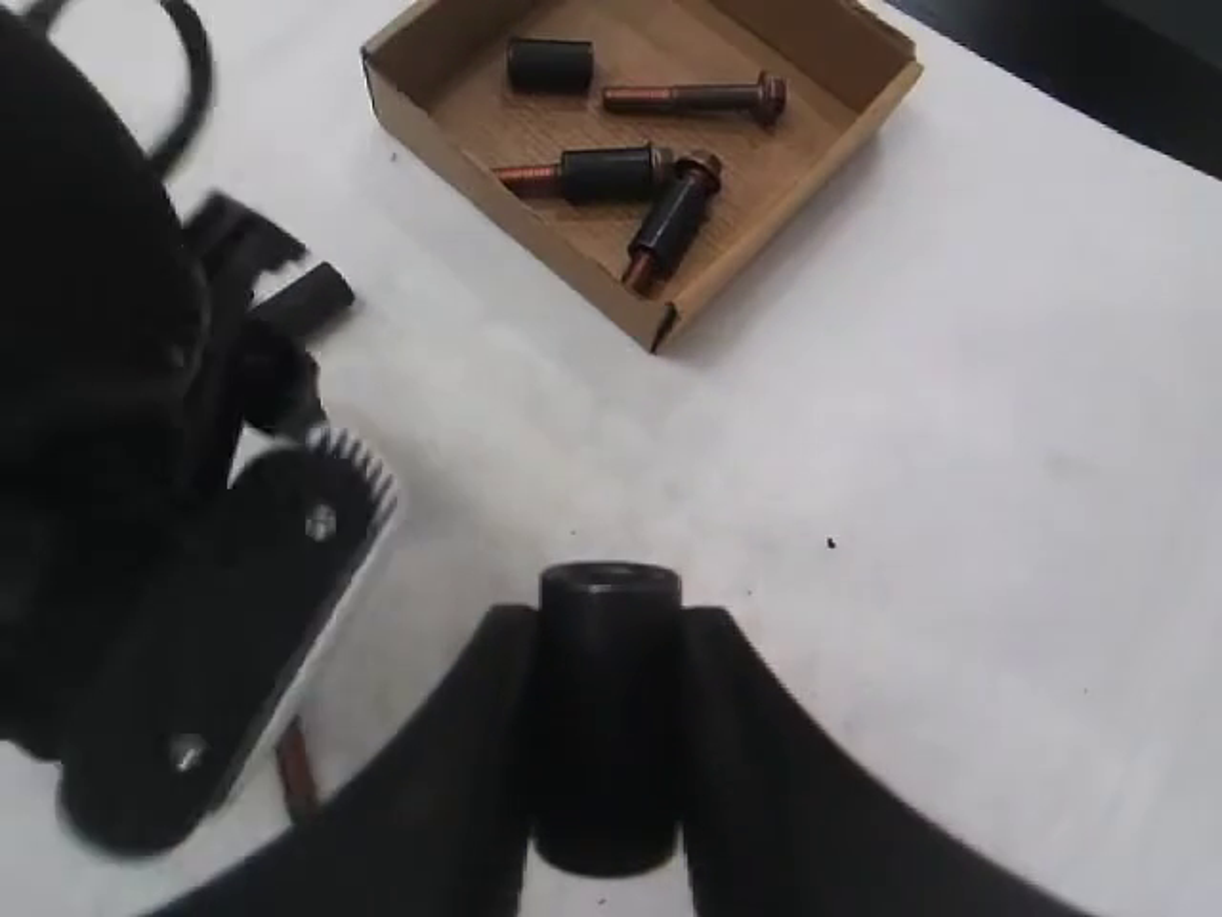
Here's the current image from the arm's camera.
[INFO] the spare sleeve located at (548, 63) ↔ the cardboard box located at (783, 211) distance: 0.119 m
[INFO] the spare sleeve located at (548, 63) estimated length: 0.034 m
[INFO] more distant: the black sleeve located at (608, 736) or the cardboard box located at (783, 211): The cardboard box
